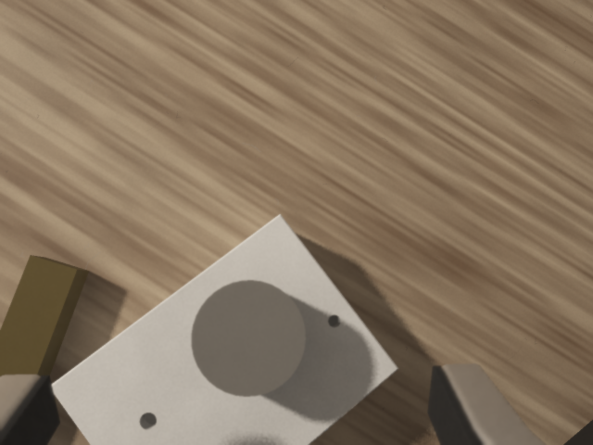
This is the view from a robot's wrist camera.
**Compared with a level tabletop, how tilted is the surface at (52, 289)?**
0 degrees

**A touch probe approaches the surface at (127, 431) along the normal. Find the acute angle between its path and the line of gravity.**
0 degrees

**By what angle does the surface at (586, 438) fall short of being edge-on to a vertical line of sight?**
0 degrees

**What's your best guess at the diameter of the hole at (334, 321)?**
0.4 cm

